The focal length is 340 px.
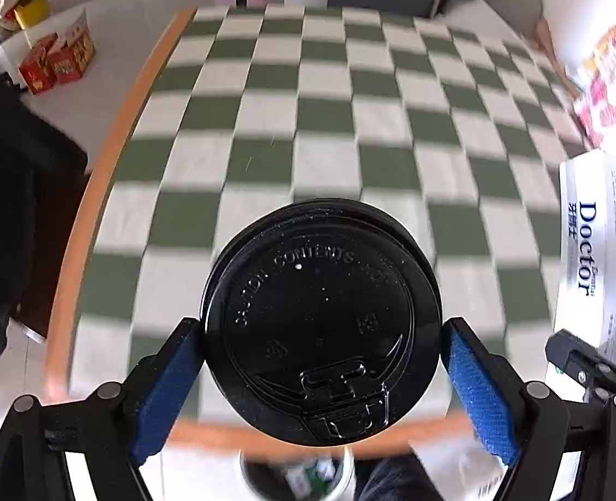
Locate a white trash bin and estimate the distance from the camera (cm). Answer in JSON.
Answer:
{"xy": [297, 481], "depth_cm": 63.5}

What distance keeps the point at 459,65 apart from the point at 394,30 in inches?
5.52

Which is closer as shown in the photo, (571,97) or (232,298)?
(232,298)

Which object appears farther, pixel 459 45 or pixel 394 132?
pixel 459 45

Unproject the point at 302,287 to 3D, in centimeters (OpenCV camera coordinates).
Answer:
(-0.2, 1.1, 9.8)

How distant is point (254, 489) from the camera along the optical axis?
59.1 centimetres

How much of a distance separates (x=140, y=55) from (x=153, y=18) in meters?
0.497

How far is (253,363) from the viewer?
101 millimetres

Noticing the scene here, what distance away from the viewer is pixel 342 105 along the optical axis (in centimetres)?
41.3

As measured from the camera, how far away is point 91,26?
1.694 meters

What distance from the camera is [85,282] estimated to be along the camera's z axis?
11.53 inches

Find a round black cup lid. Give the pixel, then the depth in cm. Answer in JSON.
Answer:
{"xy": [319, 316], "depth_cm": 9.9}

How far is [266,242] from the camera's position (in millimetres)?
98

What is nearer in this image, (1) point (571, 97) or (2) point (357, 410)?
(2) point (357, 410)

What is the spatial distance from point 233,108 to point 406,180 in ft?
0.781

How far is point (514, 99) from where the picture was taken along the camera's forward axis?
0.463 m

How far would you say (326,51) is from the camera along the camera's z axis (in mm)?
468

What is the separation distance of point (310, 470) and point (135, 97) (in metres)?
0.804

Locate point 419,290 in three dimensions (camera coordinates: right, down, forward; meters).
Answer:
(0.034, 0.013, 0.099)
